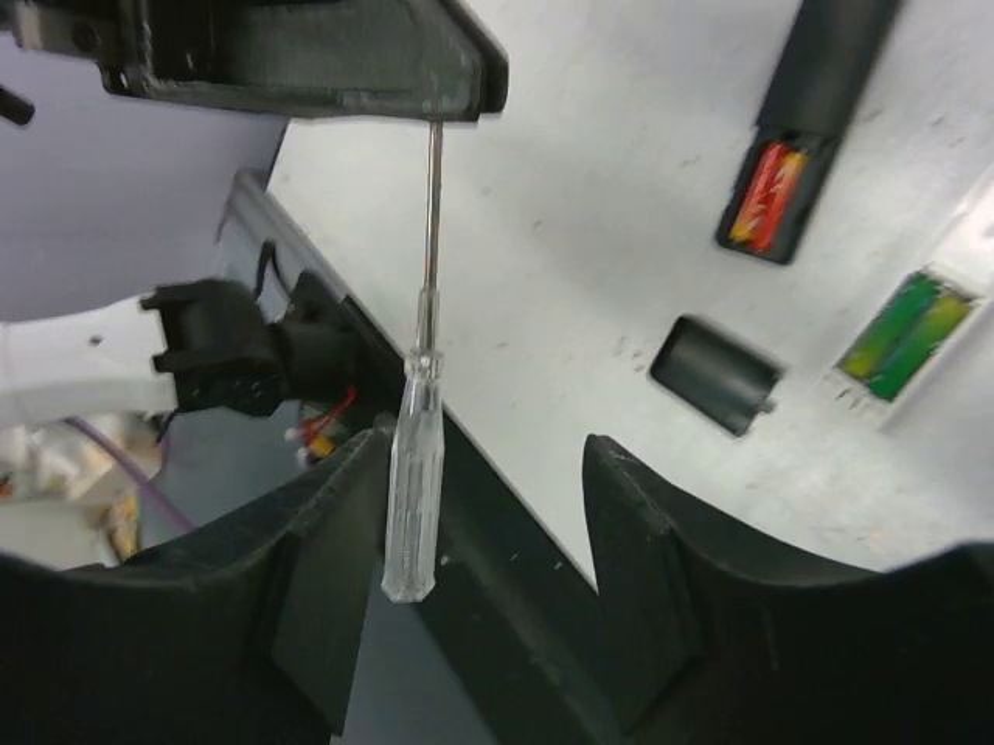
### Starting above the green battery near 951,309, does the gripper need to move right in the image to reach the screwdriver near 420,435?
No

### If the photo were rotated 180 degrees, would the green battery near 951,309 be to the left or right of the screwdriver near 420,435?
Left

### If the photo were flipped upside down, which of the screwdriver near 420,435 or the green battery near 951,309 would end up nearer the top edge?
The screwdriver

